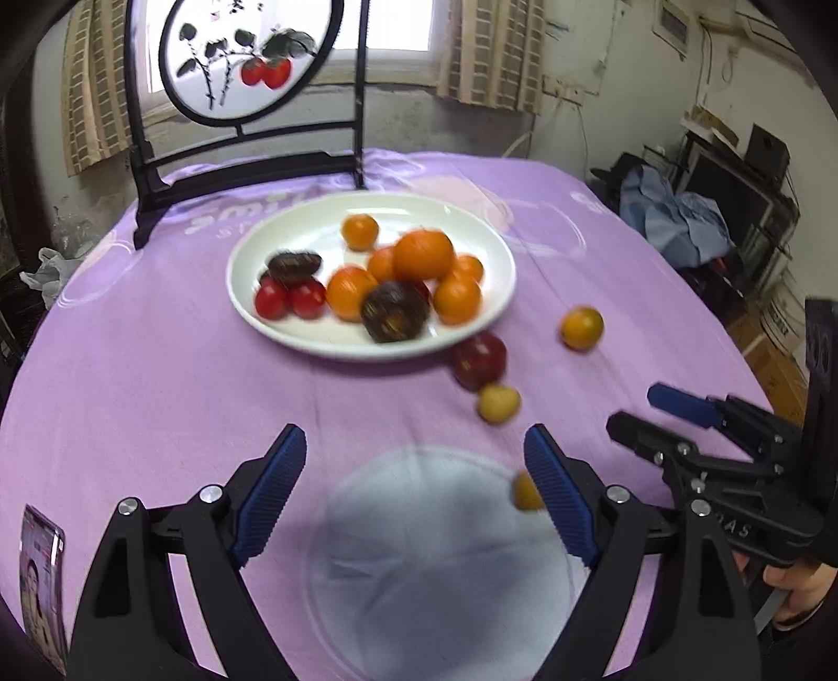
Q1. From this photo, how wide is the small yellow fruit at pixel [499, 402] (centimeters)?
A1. 2.9 cm.

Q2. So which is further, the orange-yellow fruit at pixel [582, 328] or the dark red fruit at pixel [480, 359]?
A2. The orange-yellow fruit.

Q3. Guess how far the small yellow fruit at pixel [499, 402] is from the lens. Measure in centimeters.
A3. 19.4 cm.

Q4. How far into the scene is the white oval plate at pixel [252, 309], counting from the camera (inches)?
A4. 8.7 in.

